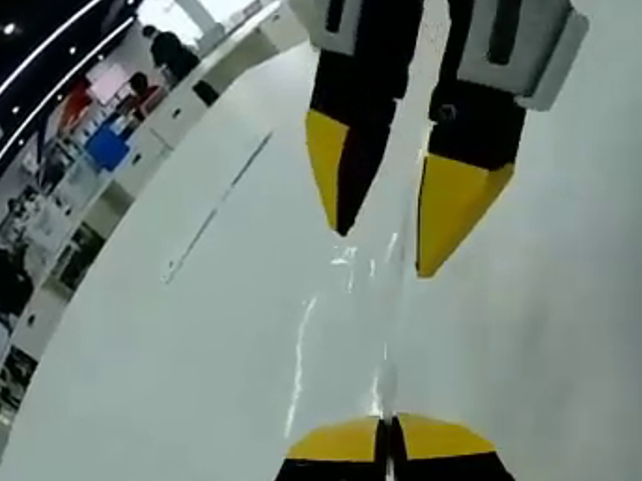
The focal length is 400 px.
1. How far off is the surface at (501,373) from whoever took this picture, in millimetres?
~188 millimetres.
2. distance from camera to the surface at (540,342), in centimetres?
~18.4 centimetres.
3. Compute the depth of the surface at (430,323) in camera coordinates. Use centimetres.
~23.8 centimetres.
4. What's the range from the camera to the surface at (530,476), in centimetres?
~14.4 centimetres.
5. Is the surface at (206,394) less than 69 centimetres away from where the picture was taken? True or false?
True.
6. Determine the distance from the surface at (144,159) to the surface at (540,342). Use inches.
~93.7 inches.
